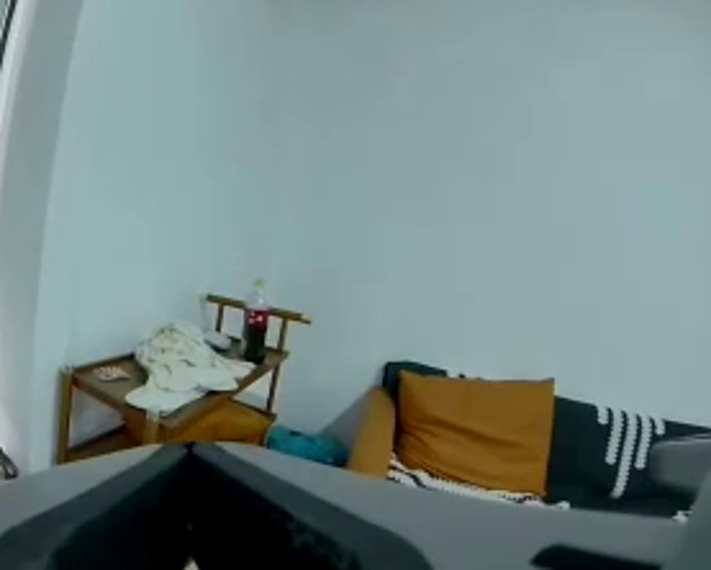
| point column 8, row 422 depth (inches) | 22.2 |
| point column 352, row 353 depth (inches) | 61.1 |
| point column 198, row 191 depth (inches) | 41.5 |
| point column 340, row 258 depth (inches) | 60.5 |
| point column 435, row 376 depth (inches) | 58.0 |
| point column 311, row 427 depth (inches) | 61.5 |
